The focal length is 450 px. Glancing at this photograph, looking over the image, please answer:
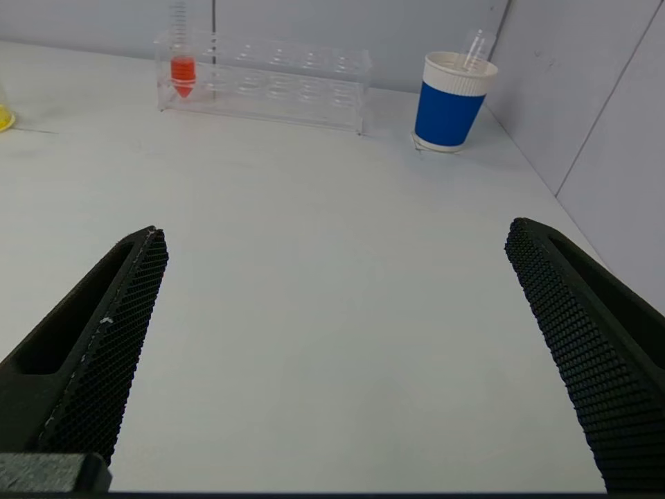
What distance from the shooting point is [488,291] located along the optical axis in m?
0.338

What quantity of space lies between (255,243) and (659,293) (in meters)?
0.292

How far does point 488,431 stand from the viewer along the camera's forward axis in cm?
24.4

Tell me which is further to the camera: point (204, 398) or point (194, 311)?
point (194, 311)

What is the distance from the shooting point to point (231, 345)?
26.2 cm

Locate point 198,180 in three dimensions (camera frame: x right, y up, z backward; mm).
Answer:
(-121, 62, -398)

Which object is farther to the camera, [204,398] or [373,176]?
[373,176]

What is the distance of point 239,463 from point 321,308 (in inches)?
4.52

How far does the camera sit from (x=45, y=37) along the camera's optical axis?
2.048 feet

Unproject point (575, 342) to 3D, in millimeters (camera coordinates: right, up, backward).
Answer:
(51, -19, -97)

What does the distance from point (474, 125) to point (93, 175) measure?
46.4 cm

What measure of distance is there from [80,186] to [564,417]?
1.268 ft

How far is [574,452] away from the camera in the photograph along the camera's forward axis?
0.243 m

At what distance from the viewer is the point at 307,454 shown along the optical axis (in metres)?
0.217

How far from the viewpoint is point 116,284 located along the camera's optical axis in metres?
0.096

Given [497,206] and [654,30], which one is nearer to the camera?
[654,30]

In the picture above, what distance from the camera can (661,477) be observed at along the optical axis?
74mm
